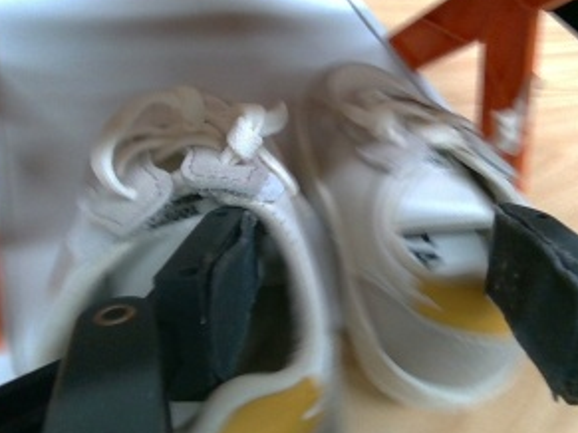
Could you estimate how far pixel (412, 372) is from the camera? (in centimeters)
12.7
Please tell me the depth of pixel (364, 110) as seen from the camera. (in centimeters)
16.6
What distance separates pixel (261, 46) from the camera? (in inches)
10.4
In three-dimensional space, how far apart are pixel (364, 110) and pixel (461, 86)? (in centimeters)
17.1
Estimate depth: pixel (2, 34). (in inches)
9.0
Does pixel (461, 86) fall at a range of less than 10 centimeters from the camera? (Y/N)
N
